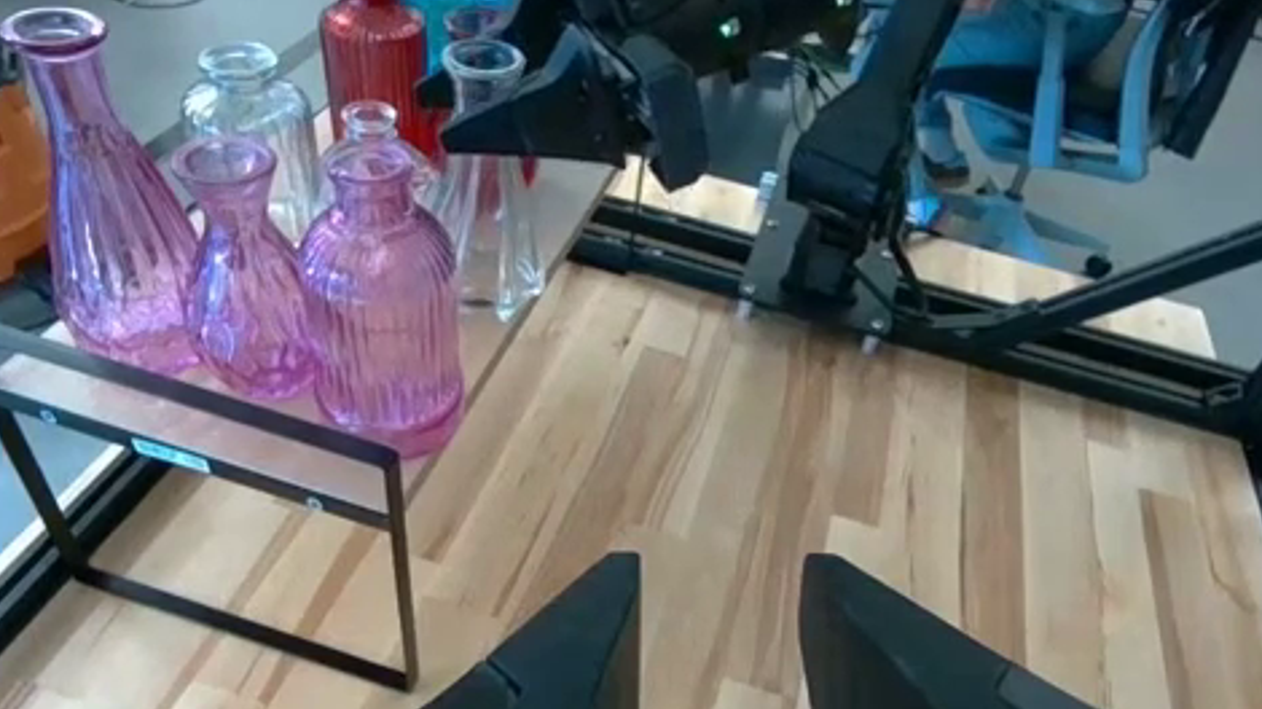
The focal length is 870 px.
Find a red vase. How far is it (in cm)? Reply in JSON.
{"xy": [369, 28], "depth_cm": 47.1}
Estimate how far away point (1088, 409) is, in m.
0.703
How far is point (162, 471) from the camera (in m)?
0.538
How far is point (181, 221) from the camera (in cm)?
37.8
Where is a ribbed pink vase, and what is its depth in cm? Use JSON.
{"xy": [374, 248], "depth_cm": 32.6}
